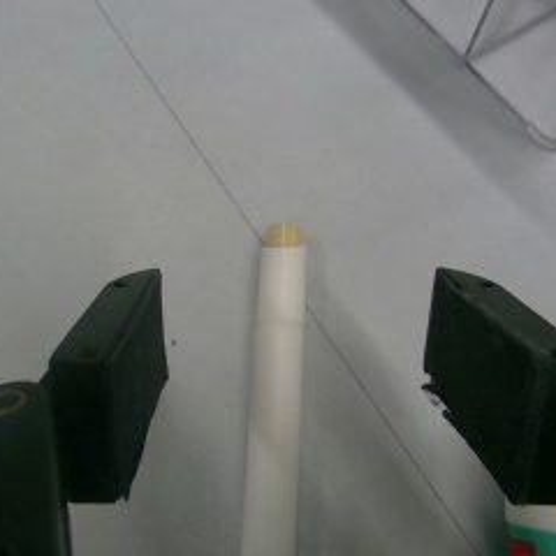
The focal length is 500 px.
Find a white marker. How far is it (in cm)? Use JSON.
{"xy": [279, 383], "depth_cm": 12.5}
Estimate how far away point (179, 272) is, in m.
0.15
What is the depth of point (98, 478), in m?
0.07
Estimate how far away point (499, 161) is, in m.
0.15
